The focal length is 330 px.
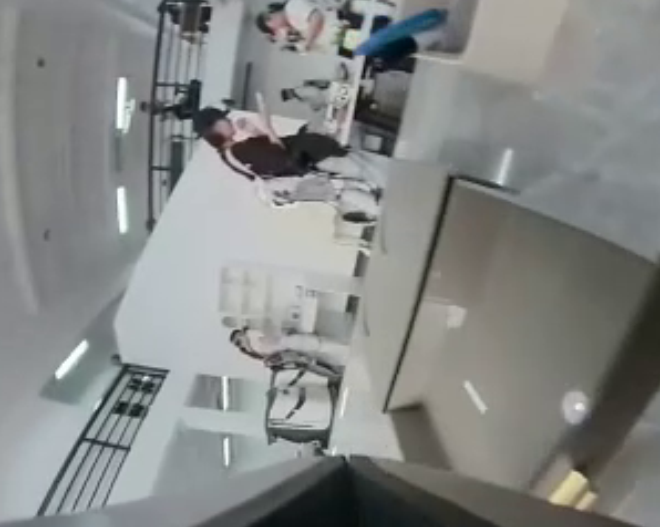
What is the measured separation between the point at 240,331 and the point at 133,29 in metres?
6.490

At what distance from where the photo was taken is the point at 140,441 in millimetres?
3616

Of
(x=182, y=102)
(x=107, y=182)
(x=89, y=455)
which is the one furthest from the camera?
(x=107, y=182)

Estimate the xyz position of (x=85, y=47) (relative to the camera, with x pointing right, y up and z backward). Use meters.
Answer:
(-4.667, 4.171, -5.115)

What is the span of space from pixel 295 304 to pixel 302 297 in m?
0.132

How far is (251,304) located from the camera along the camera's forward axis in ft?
14.400

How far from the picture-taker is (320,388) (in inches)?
157.35

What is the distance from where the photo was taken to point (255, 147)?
1606mm

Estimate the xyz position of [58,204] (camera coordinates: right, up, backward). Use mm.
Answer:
(-5222, 1216, -5548)

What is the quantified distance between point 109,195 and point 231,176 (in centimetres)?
489.4

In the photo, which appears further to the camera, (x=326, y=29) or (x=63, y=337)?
(x=63, y=337)

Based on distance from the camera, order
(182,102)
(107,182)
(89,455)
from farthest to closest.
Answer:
(107,182), (182,102), (89,455)

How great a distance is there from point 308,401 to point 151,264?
2696 millimetres

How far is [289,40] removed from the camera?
239.1cm

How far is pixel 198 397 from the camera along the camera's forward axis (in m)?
5.009

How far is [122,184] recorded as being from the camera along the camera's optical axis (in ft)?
23.603

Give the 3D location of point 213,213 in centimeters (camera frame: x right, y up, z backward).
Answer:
(-143.6, 62.6, -406.0)

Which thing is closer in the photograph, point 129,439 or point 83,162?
point 129,439

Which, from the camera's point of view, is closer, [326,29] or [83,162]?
[326,29]

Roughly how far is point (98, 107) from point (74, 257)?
314.4 cm

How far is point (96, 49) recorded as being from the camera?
17.699 ft

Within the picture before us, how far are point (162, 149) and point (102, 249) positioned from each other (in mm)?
3506

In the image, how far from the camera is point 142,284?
13.969 ft
